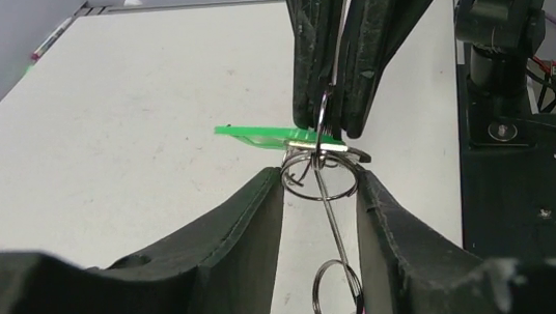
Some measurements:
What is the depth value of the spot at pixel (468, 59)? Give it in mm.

About 540 millimeters.

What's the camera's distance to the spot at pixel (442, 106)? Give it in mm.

About 521 millimeters.

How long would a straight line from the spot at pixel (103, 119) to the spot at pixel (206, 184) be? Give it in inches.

About 9.0 inches.

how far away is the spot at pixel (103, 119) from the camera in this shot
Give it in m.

About 0.670 meters.

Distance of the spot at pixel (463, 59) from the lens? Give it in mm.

About 554 millimeters.

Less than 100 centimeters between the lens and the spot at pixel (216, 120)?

Yes.

